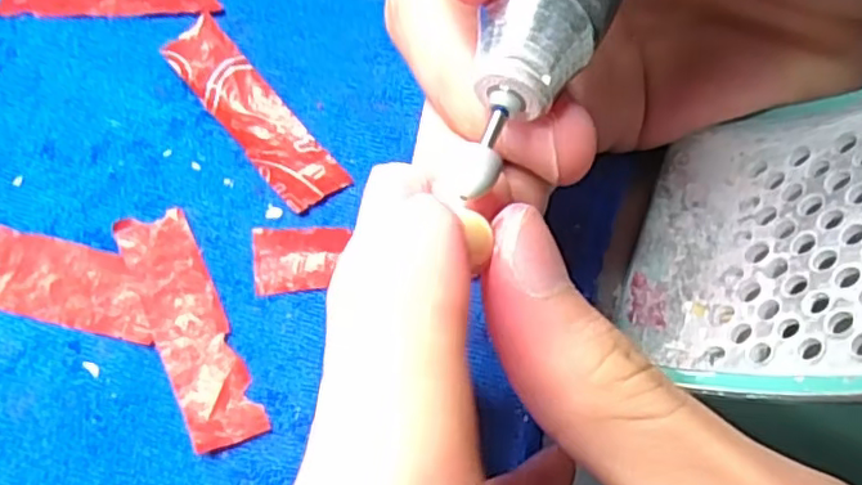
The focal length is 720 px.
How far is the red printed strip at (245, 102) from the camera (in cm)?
17.9
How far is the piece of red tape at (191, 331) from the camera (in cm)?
15.9
